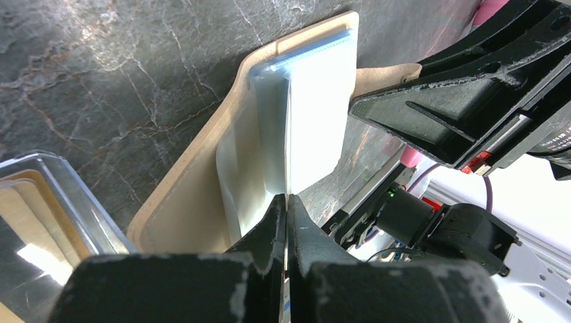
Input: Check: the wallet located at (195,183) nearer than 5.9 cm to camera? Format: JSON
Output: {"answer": false}
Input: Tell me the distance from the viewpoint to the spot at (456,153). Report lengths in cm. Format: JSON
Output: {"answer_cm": 19}
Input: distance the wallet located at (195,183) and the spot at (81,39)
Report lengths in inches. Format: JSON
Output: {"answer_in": 3}
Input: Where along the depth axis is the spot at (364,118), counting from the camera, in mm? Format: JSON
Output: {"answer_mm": 192}
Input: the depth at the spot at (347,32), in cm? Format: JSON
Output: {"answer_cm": 16}
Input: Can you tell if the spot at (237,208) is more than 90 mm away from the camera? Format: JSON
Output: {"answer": true}
